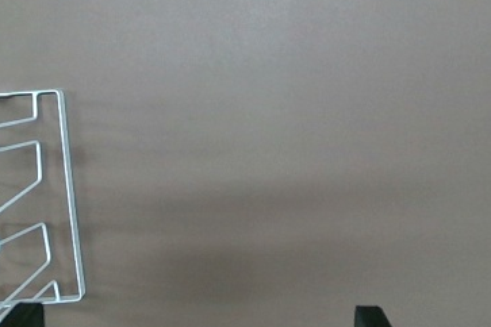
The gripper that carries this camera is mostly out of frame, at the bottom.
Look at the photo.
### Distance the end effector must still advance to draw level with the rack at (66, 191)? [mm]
391 mm

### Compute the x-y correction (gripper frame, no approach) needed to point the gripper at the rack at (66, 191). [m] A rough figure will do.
left by 0.17 m, down by 0.05 m

